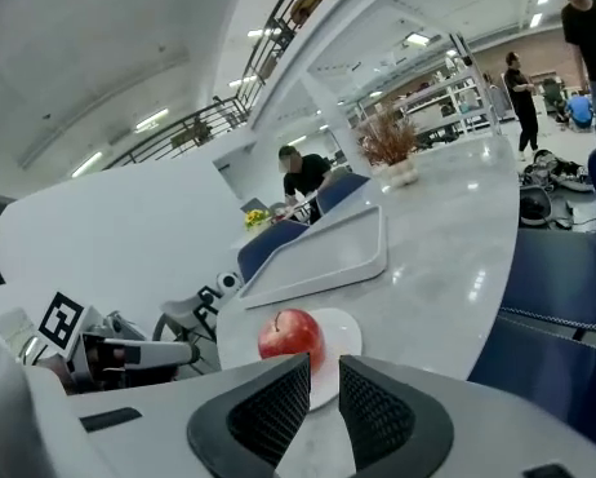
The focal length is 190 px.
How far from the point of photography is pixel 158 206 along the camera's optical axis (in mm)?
2526

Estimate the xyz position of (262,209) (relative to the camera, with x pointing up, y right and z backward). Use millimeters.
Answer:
(232, -283, -1558)

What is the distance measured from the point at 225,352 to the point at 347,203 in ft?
2.217

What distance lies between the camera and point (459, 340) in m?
0.129

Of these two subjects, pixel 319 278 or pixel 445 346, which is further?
pixel 319 278

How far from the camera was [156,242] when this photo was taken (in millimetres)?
2472

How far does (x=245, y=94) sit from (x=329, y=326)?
5293 millimetres

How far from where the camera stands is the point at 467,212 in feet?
0.913

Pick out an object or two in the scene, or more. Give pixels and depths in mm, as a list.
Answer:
- plate [343, 339]: 211 mm
- apple [290, 336]: 188 mm

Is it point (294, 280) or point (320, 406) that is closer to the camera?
point (320, 406)

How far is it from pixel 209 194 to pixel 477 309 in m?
3.301

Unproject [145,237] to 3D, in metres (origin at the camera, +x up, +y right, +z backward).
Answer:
(0.073, -2.117, -2.395)

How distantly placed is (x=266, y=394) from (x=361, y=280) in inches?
10.29

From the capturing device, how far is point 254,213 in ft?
4.738

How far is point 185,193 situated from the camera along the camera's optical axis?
2.752 meters

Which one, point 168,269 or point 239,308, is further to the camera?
point 168,269

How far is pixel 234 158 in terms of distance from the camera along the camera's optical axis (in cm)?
449.0

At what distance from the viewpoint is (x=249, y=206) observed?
5.265ft
